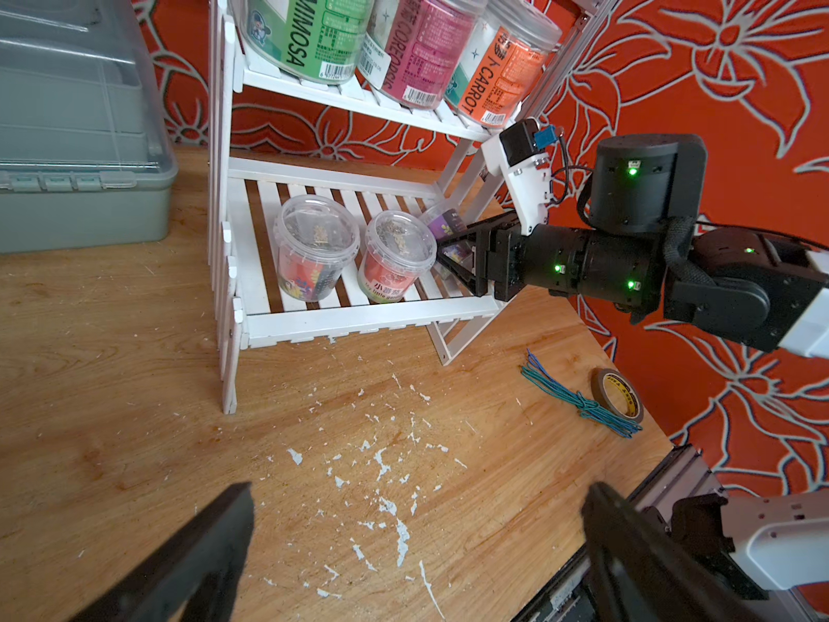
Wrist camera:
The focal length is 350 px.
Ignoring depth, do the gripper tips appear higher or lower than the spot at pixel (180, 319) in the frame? The gripper tips are lower in the frame.
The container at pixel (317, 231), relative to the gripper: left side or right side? From what I can see, left.
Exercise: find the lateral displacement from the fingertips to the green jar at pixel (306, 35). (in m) Looks like 0.069 meters to the left.
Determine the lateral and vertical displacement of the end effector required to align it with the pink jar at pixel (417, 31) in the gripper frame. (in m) You'd move 0.002 meters to the right and 0.137 meters up.
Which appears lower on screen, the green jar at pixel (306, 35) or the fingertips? In the picture, the fingertips appear lower than the green jar at pixel (306, 35).
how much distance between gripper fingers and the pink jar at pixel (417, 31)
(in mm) Distance is 282 millimeters.
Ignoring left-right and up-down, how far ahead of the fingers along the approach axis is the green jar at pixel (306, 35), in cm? I'd say 21.0 centimeters.
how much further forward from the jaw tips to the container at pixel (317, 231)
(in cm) Around 22.3 centimeters to go.
